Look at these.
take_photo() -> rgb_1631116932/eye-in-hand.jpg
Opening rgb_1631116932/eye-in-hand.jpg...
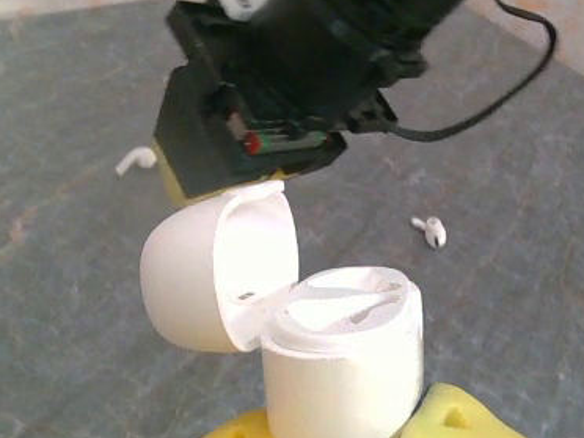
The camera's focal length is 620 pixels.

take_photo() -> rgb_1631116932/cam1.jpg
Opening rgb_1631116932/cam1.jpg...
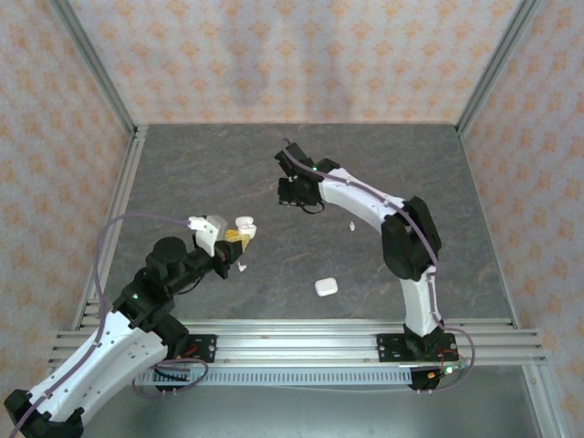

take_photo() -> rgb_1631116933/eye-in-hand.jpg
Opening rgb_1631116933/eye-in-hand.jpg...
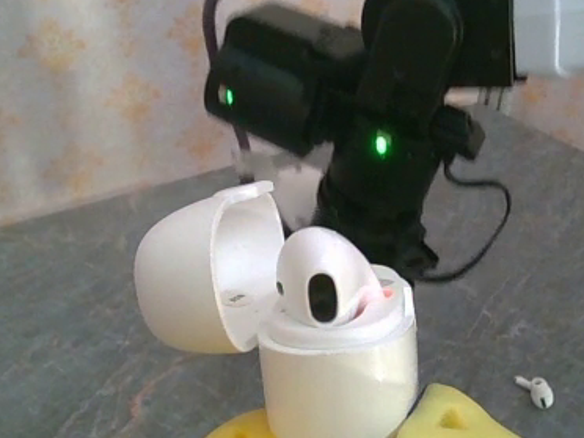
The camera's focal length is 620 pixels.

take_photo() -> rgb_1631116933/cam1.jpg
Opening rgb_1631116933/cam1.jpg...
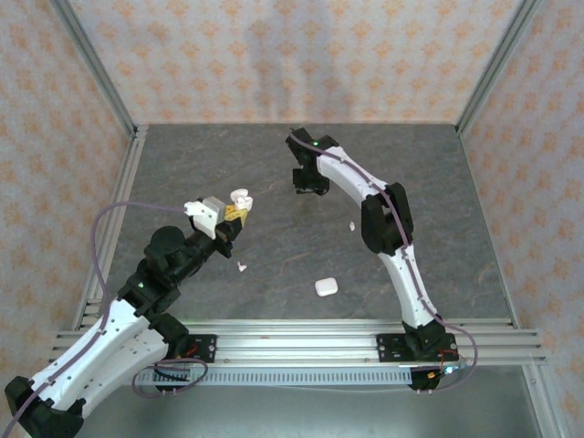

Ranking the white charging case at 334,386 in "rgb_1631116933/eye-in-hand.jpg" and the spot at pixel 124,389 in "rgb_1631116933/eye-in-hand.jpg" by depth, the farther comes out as the spot at pixel 124,389 in "rgb_1631116933/eye-in-hand.jpg".
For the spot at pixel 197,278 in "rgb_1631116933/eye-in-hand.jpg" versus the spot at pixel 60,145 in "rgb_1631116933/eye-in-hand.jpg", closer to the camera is the spot at pixel 197,278 in "rgb_1631116933/eye-in-hand.jpg".
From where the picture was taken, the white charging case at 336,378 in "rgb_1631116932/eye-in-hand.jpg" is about 7.3 cm away.
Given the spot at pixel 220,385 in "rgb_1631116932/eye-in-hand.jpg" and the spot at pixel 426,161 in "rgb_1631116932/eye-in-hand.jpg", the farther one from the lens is the spot at pixel 426,161 in "rgb_1631116932/eye-in-hand.jpg".
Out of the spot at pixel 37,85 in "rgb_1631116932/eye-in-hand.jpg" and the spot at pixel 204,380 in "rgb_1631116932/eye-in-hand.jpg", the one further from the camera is the spot at pixel 37,85 in "rgb_1631116932/eye-in-hand.jpg".
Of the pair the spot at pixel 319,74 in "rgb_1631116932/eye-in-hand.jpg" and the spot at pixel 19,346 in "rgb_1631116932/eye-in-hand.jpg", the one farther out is the spot at pixel 19,346 in "rgb_1631116932/eye-in-hand.jpg".
